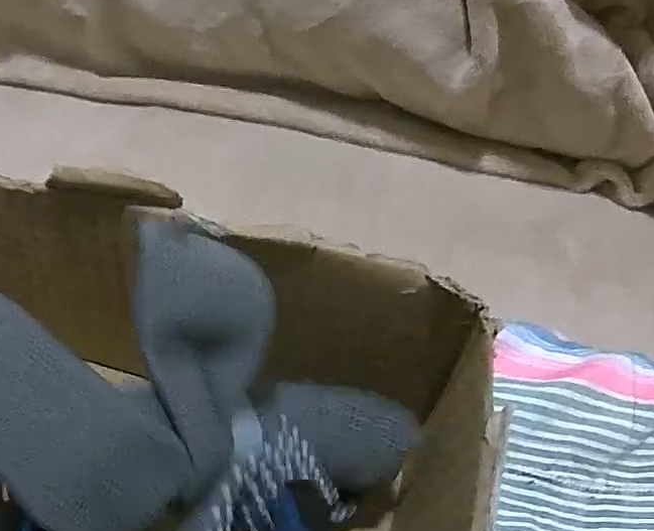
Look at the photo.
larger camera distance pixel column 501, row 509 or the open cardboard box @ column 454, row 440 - pixel column 501, row 509
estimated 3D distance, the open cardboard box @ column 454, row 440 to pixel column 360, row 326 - 4 centimeters
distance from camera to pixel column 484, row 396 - 12 centimeters
